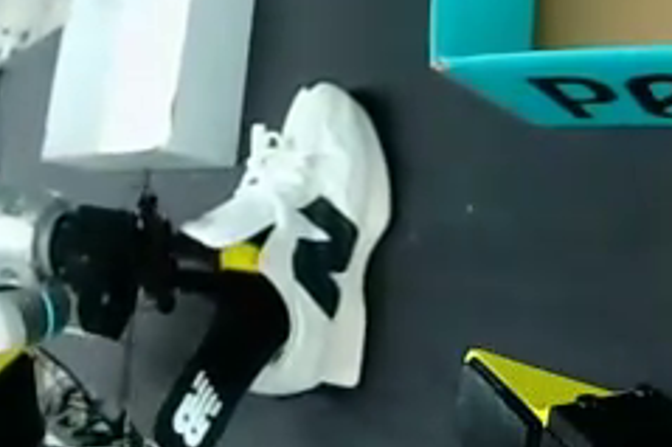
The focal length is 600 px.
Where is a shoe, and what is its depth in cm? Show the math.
Location: (313, 198)
Endpoints: (288, 113), (288, 394)
Size in pixels = 394 - 113 = 281 px
True size: about 25.9 cm
Distance from the camera = focal length * true size / size in pixels = 600 * 25.9 / 281 = 55.3 cm
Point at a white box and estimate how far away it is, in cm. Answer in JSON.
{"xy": [150, 77], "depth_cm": 88.1}
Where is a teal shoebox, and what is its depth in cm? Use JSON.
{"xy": [580, 23], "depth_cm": 40.7}
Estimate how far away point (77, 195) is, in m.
1.036
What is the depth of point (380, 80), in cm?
56.4
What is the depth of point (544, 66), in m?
0.293
